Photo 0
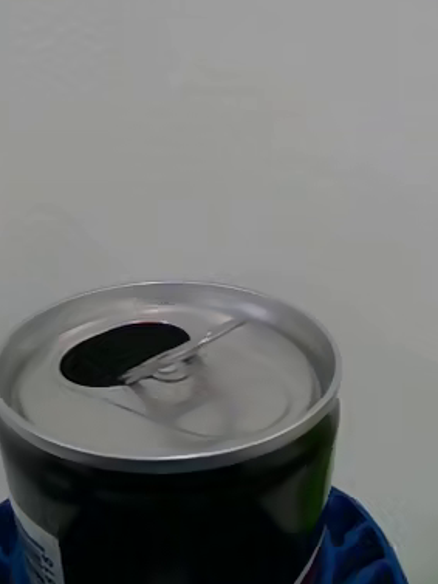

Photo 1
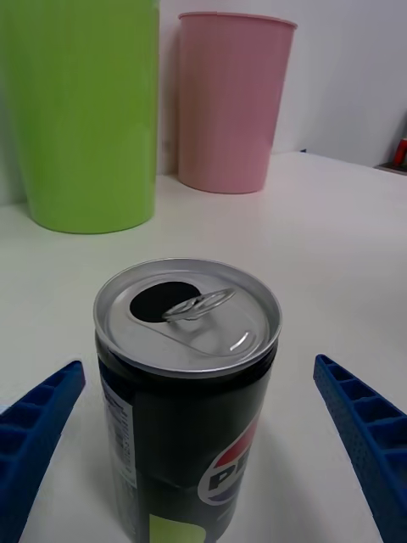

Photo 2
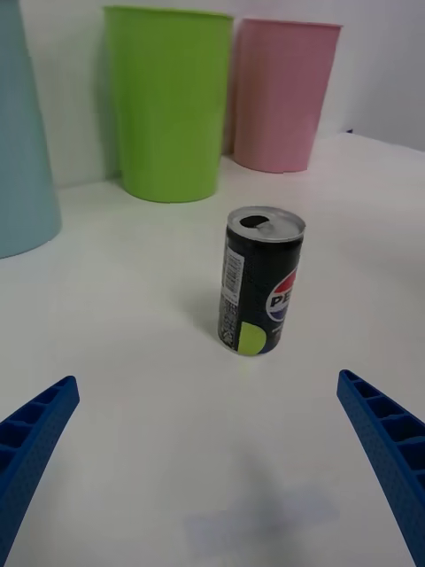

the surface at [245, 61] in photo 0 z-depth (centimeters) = 17
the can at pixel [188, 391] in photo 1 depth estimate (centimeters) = 8
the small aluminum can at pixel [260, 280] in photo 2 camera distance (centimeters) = 23
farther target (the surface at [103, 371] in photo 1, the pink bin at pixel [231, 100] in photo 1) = pink bin at pixel [231, 100] in photo 1
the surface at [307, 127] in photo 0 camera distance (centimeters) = 18
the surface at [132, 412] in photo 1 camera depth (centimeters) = 8
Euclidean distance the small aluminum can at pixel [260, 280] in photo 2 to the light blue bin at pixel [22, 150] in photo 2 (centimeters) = 27
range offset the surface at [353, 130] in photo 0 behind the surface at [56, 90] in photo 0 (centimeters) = 3
